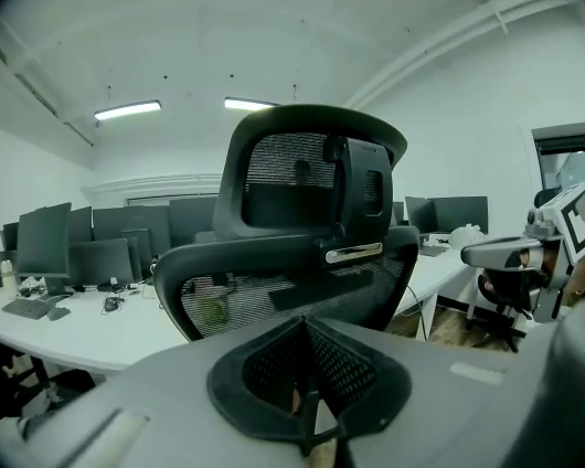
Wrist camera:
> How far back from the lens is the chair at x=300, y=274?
0.237 metres
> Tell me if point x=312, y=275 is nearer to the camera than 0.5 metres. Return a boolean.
true
